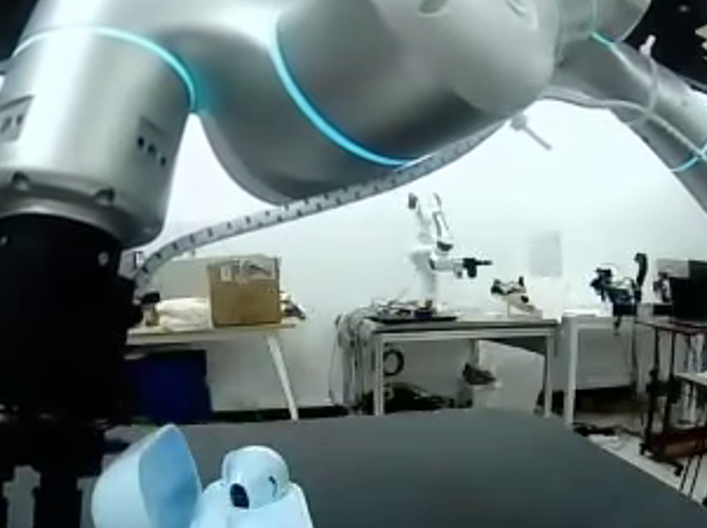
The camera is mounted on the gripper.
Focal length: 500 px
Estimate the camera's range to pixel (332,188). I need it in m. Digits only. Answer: 0.228
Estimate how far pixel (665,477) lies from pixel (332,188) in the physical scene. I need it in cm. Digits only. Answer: 264.6
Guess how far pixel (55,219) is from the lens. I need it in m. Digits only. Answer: 0.169
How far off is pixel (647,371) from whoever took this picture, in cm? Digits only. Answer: 339.1
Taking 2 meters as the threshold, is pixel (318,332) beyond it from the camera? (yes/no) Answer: yes
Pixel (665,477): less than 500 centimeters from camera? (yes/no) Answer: yes
